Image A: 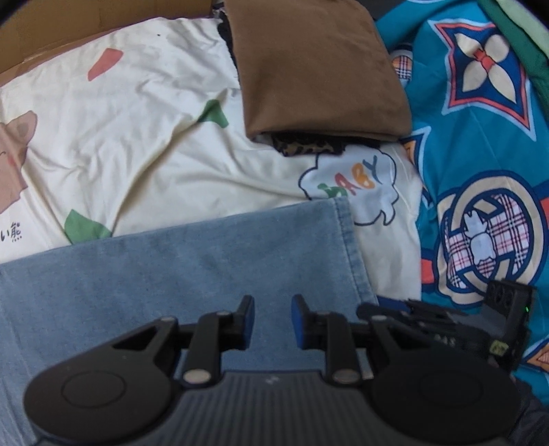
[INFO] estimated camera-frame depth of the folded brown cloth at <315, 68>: 25.4 cm
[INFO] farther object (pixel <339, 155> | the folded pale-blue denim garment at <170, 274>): pixel <339, 155>
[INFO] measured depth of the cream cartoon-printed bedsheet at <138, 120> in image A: 26.4 cm
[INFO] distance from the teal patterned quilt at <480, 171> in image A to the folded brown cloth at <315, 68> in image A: 27.0 cm
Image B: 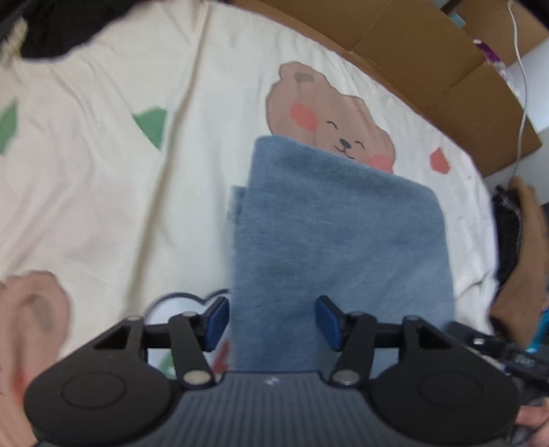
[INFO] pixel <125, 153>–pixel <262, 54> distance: 22.8 cm
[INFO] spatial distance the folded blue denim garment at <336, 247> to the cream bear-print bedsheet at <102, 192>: 19.0 cm
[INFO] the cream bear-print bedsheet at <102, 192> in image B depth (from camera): 17.2 cm
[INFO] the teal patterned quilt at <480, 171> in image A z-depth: 25.9 cm
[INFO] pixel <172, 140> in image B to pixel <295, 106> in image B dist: 15.0 cm
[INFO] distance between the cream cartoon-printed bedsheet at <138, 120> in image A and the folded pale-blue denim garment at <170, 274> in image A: 20.3 cm
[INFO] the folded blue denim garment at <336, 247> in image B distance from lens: 16.8 cm
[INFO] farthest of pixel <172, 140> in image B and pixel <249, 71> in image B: pixel <249, 71> in image B
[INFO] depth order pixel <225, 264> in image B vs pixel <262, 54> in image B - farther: pixel <262, 54> in image B
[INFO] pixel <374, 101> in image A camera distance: 29.2 cm
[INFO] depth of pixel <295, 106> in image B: 26.8 cm
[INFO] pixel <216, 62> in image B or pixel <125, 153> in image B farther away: pixel <216, 62> in image B
